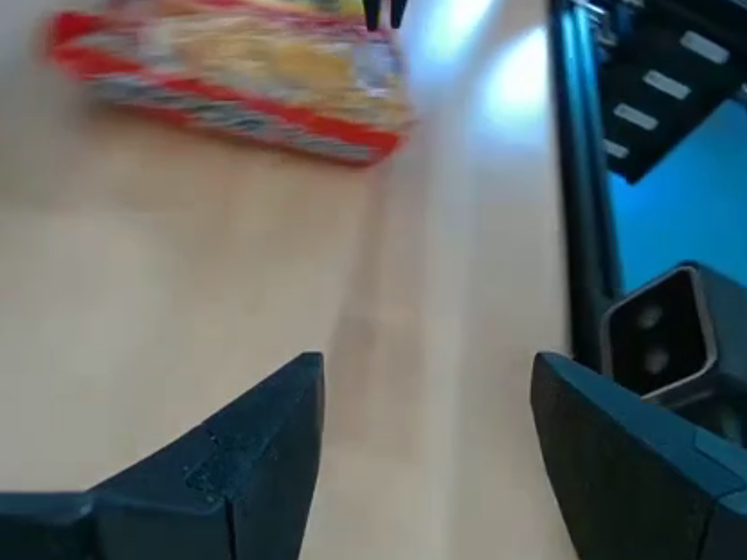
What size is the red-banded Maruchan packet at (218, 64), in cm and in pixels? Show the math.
Actual span ≈ 13.1 cm
Edge pixels: (51, 26), (409, 107)
Span in the image = √((409 − 51)² + (107 − 26)²) = 367 px
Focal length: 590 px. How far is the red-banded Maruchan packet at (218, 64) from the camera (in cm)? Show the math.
Depth = focal length × actual span ÷ span in the image = 590 × 13.1 ÷ 367 = 21.1 cm
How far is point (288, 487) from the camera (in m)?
0.080
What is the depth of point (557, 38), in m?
0.388
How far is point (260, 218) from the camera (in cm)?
21.2
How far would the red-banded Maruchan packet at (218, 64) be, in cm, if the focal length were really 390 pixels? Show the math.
Depth = focal length × actual span ÷ span in the image = 390 × 13.1 ÷ 367 = 13.9 cm
